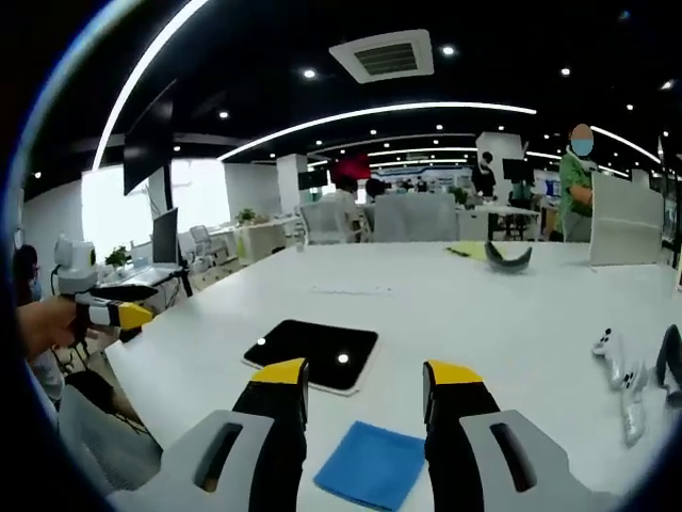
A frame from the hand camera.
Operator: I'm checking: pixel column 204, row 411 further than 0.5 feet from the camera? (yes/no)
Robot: Yes.
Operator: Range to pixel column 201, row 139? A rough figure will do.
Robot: Roughly 11 feet.
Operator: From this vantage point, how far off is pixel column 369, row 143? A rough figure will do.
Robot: Roughly 18 feet.
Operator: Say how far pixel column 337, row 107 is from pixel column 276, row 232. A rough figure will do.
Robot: Roughly 9 feet.
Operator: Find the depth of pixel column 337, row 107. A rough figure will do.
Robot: Roughly 12 feet.
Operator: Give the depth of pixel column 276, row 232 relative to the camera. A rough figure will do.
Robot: Roughly 14 feet.
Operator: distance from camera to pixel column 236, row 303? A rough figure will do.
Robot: Roughly 2 feet.
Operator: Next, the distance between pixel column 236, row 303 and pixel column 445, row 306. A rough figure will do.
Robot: Roughly 2 feet.
